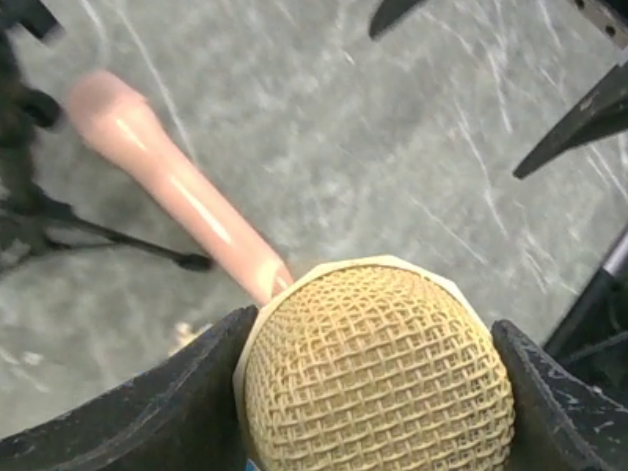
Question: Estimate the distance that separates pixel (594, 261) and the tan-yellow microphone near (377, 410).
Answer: ~51.9 cm

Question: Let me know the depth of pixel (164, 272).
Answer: It's about 47.2 cm away.

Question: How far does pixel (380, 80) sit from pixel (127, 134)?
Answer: That's roughly 22.1 cm.

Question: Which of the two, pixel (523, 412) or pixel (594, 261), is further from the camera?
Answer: Pixel (594, 261) is the more distant one.

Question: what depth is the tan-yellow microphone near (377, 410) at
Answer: Somewhere near 11.1 cm.

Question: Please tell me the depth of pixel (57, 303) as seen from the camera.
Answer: 44.8 cm or so.

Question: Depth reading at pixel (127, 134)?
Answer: I'd estimate 45.5 cm.

